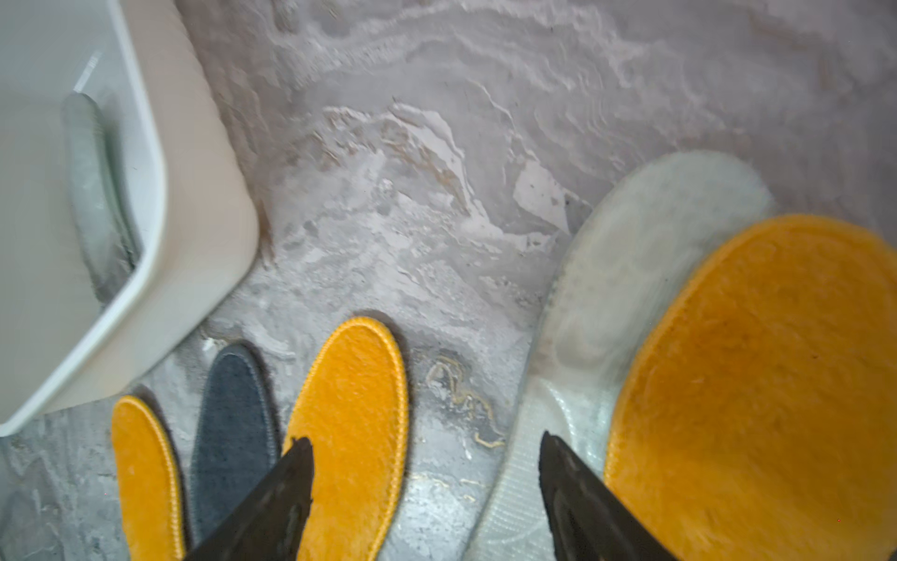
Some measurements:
the pale translucent insole near (689, 199) L/R of the gripper: right
the fuzzy orange insole near (350, 413) along-axis distance ahead of gripper: 6.4 cm
the fuzzy orange insole near (350, 413) left or right of hand: left
TCP vertical move in camera frame for the pale translucent insole near (689, 199): up
the pale translucent insole near (689, 199) depth value: 12.1 cm
